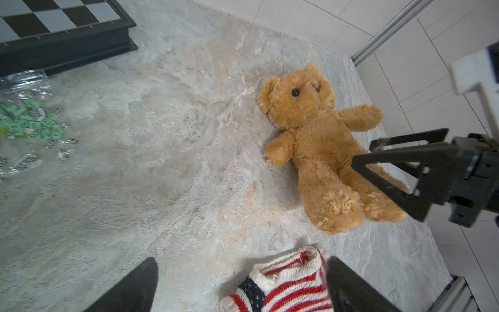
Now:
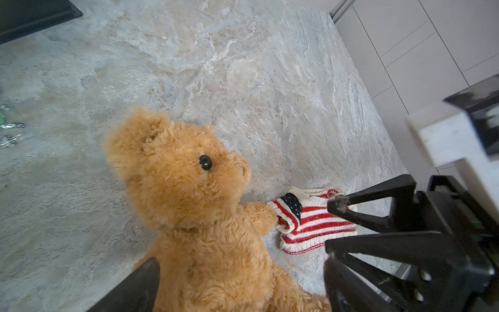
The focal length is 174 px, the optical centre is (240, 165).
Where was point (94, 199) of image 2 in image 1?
[125, 216]
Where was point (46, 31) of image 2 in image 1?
[107, 61]
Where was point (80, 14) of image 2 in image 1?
[136, 48]
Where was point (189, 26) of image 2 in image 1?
[225, 62]
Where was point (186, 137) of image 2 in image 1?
moved
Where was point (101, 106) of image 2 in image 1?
[142, 129]
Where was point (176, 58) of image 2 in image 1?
[211, 90]
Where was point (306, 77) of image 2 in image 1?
hidden
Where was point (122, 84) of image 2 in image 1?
[162, 110]
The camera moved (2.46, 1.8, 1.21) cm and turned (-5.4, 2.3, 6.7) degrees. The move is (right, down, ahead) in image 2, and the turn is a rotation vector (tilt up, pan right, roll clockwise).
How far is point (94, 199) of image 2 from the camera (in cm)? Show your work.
Match in image 1: (125, 216)
Lens distortion: small
Without the rotation = (125, 216) rotated by (5.4, -2.3, -6.7) degrees = (124, 213)
Shift in x = 124 - 94 = 30 px
Pixels from centre = 124 - 240 = -116 px
Depth = (focal length × move right - pixels from centre × move ahead) / shift = (174 × 2.46 - (-116) × 1.21) / 30 = (428.04 - (-140.36)) / 30 = 568.4 / 30 = 18.9 cm
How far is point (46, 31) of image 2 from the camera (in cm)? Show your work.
Match in image 1: (107, 61)
Lens distortion: small, but non-square pixels can throw off triangulation
Estimated depth ≈ 22.1 cm
